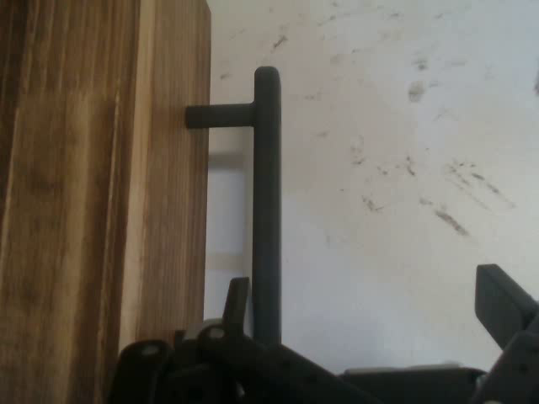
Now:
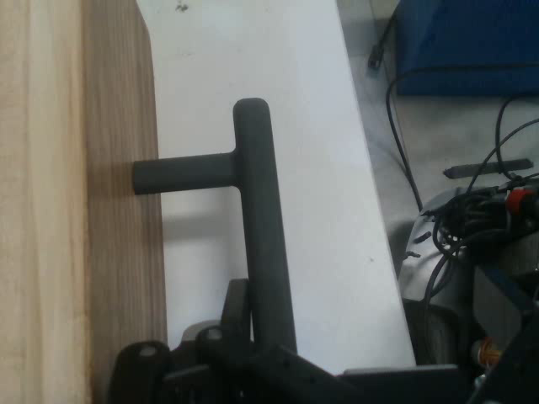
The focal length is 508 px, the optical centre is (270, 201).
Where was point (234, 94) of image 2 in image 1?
out of view
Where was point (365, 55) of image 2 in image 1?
out of view
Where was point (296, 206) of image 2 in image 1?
out of view
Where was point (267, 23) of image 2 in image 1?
out of view
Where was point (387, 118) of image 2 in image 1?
out of view
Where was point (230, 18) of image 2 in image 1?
out of view
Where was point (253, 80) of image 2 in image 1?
out of view
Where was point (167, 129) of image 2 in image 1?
out of view
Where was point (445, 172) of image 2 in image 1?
out of view
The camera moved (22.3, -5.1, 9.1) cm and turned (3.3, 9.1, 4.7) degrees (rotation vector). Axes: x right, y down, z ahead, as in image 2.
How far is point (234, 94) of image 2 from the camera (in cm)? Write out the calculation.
Match in image 1: out of view, so can't triangulate
Depth by eye ≈ 28.3 cm
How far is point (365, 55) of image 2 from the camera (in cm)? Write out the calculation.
Match in image 1: out of view, so can't triangulate
Depth by eye ≈ 90.9 cm
